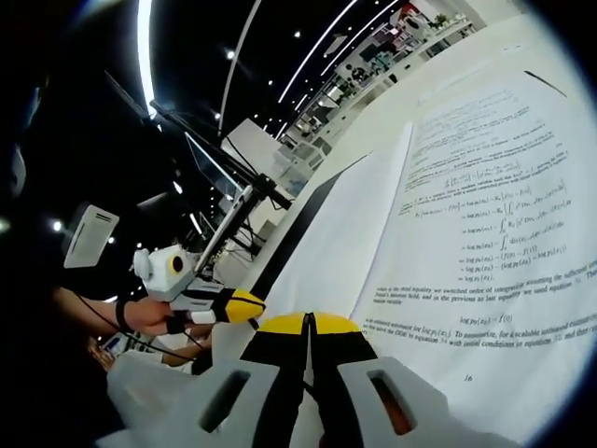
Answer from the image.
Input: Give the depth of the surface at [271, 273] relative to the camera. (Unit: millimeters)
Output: The estimated depth of the surface at [271, 273] from the camera is 325 mm.
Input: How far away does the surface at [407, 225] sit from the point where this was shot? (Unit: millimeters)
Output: The surface at [407, 225] lies at roughly 122 mm from the camera.
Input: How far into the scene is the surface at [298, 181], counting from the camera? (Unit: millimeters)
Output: The surface at [298, 181] has a depth from the camera of 4082 mm.
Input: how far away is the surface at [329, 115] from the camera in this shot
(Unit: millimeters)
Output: The estimated depth of the surface at [329, 115] from the camera is 3881 mm.
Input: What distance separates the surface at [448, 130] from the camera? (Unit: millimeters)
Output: The photo places the surface at [448, 130] at a depth of 136 mm.
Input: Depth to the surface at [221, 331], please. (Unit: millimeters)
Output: Looking through the camera, the surface at [221, 331] is about 360 mm away.
